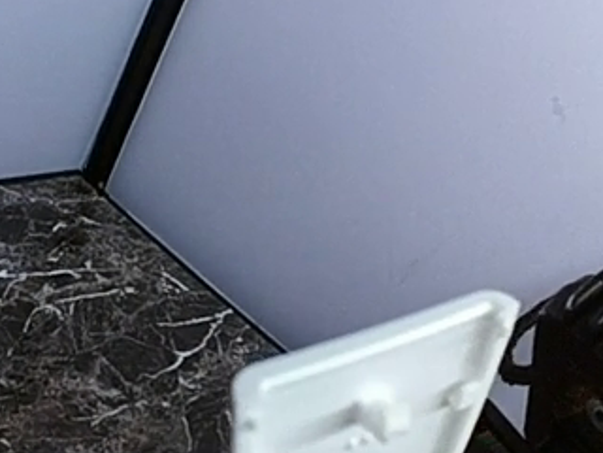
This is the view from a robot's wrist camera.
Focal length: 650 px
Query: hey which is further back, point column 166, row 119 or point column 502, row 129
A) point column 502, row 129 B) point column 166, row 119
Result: B
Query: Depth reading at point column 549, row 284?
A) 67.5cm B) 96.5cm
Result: A
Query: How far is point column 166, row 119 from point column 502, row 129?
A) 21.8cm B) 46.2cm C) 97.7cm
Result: B
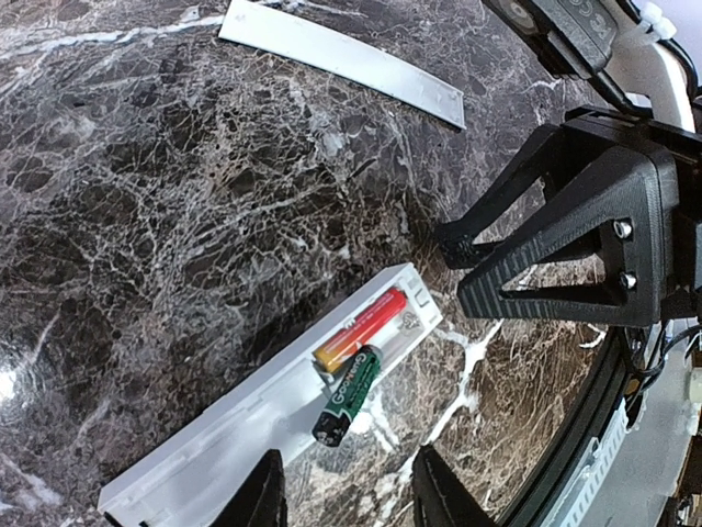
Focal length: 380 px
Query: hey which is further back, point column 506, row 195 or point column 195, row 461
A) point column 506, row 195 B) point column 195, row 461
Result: A
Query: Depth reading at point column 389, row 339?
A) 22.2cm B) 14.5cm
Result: B
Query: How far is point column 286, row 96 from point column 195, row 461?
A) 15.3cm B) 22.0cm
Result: A
